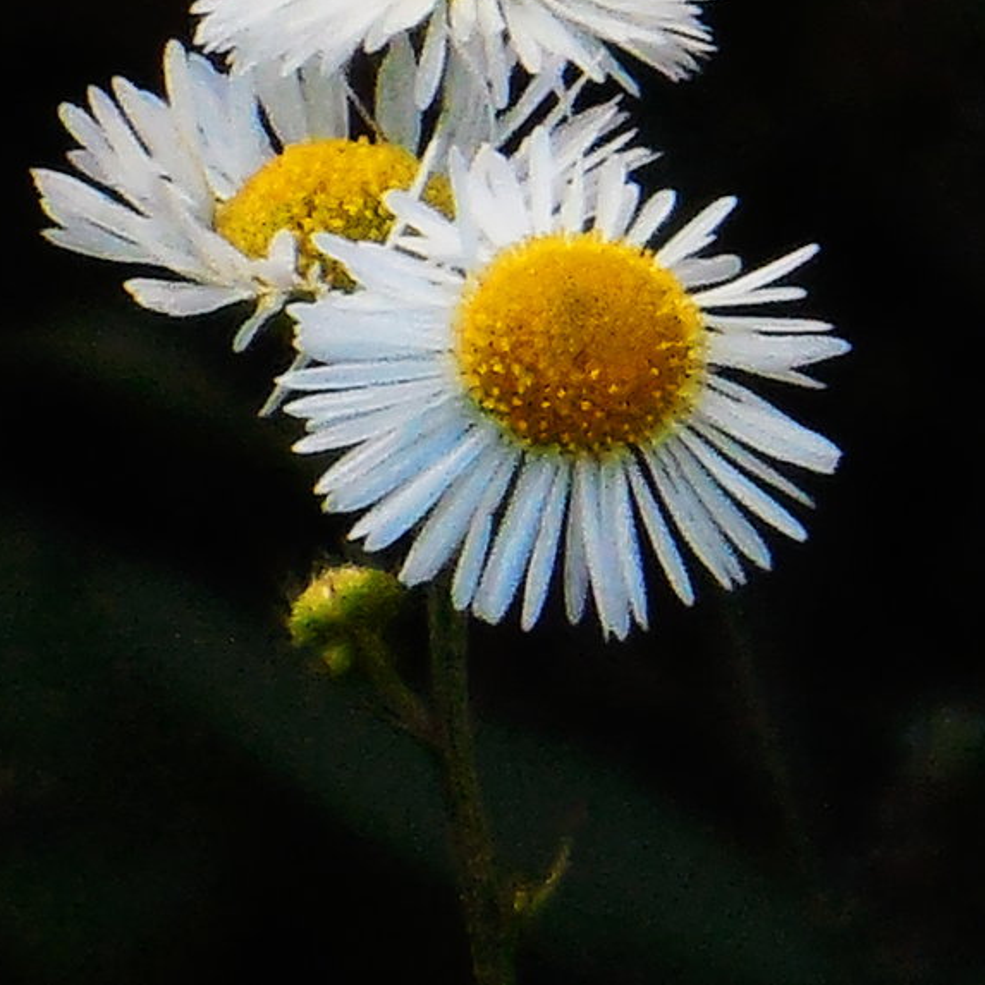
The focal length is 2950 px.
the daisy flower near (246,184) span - 19 millimeters.
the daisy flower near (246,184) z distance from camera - 96 millimeters.
